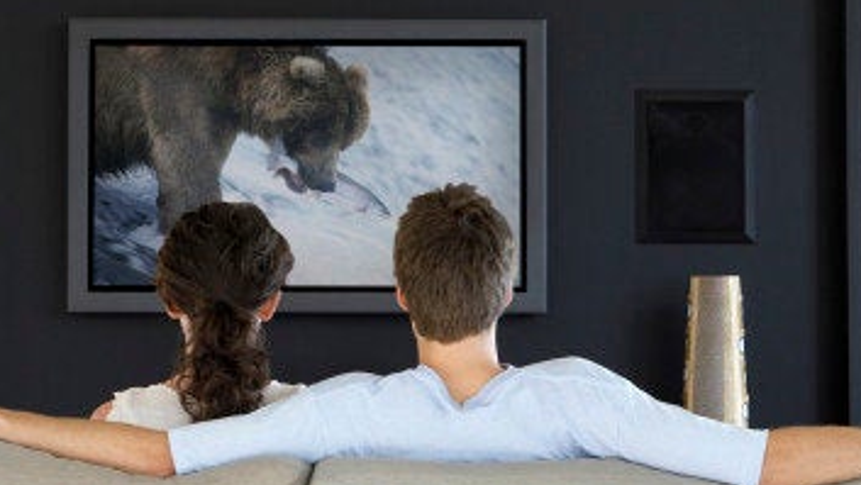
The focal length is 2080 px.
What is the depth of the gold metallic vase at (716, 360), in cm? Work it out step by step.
Opposite edges: (716, 275), (716, 420)
Physical size: about 35.6 cm
Apparent size = 420 - 275 = 145 px
Distance from the camera = focal length * physical size / apparent size = 2080 * 35.6 / 145 = 510.7 cm
